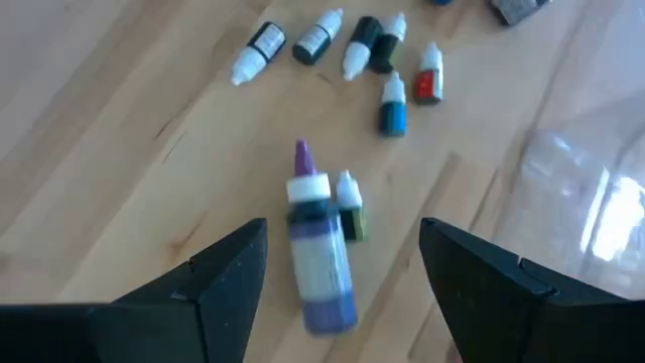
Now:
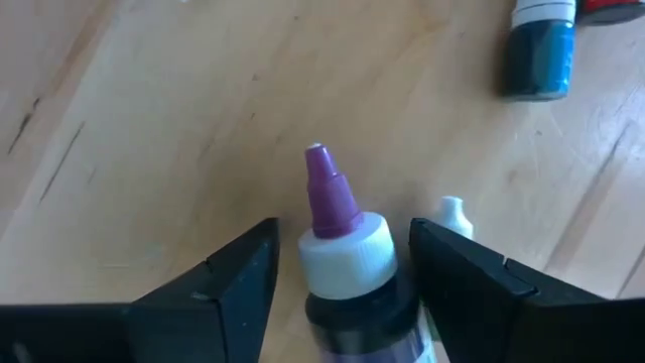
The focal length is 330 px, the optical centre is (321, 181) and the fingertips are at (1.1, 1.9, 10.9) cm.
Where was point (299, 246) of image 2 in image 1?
[287, 183]
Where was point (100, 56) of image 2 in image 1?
[198, 105]
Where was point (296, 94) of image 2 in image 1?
[282, 125]
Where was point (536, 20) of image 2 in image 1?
[390, 100]
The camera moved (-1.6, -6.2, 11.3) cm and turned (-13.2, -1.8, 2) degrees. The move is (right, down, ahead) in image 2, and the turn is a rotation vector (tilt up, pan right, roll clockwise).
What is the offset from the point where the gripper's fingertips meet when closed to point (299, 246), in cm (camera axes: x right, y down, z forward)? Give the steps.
Match in image 1: (287, 183)
Lens distortion: small
Corrected for the turn = (287, 183) rotated by (13.2, 1.8, -2) degrees = (296, 107)
Disparity in y = 107 - 246 = -139 px
Pixels from centre = 107 - 181 = -74 px
Depth = (focal length * move down - pixels from centre * move ahead) / disparity = (330 * (-6.2) - (-74) * 11.3) / (-139) = (-2046 - (-836.2)) / (-139) = -1209.8 / (-139) = 8.7 cm
Right of the camera = (x - centre x) * depth / focal length = (299 - 321) * 8.7 / 330 = -0.6 cm
Down from the camera = (y - centre y) * depth / focal length = (246 - 181) * 8.7 / 330 = 1.7 cm
From the fingertips = (right, down, depth) - fingertips = (-0.6, 1.7, 8.7) - (1.1, 1.9, 10.9) = (-1.7, -0.2, -2.2) cm
Between the fingers? yes
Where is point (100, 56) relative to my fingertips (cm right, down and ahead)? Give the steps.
Match in image 1: (198, 105)
Lens distortion: small
Corrected for the turn = (198, 105) rotated by (13.2, 1.8, -2) degrees = (196, 25)
Disparity in x = 196 - 100 = 96 px
Pixels from centre = 196 - 321 = -125 px
Depth = (focal length * move right - pixels from centre * move ahead) / disparity = (330 * (-1.6) - (-125) * 11.3) / 96 = (-528 - (-1412.5)) / 96 = 884.5 / 96 = 9.2 cm
Right of the camera = (x - centre x) * depth / focal length = (100 - 321) * 9.2 / 330 = -6.2 cm
Down from the camera = (y - centre y) * depth / focal length = (56 - 181) * 9.2 / 330 = -3.5 cm
From the fingertips = (right, down, depth) - fingertips = (-6.2, -3.5, 9.2) - (1.1, 1.9, 10.9) = (-7.3, -5.4, -1.7) cm
Between the fingers? no
